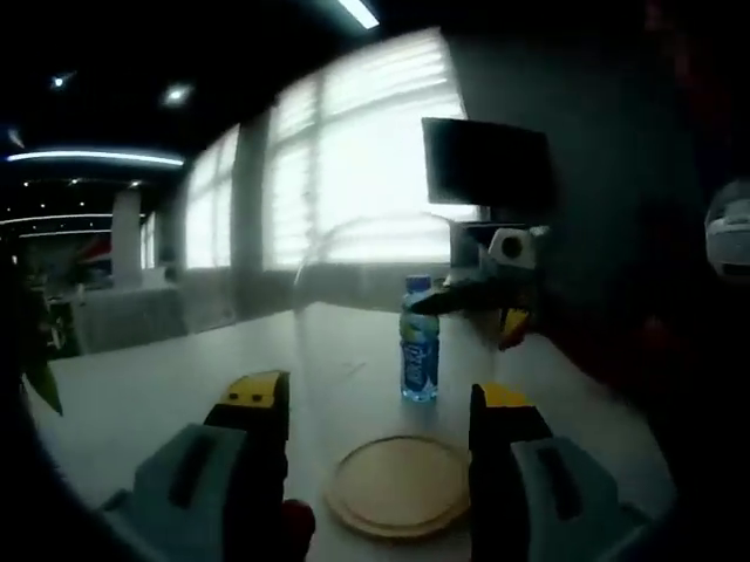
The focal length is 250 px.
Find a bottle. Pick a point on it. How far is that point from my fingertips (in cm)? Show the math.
Where the fingertips would meet: pixel (376, 367), depth ≈ 12.4 cm
Bottle: pixel (420, 330), depth ≈ 37.4 cm
Forward = object depth − fingertip depth = 37.4 − 12.4 = 25.0 cm
Right of the fingertips ≈ 6.2 cm
Down from the fingertips ≈ 4.1 cm
Total distance = √(forward² + right² + down²) = √(25.0² + 6.2² + 4.1²) = 26.1 cm
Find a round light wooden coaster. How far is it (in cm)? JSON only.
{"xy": [383, 482], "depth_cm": 19.3}
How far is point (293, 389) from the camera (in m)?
0.433
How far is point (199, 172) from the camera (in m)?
2.855
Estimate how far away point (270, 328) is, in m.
0.867
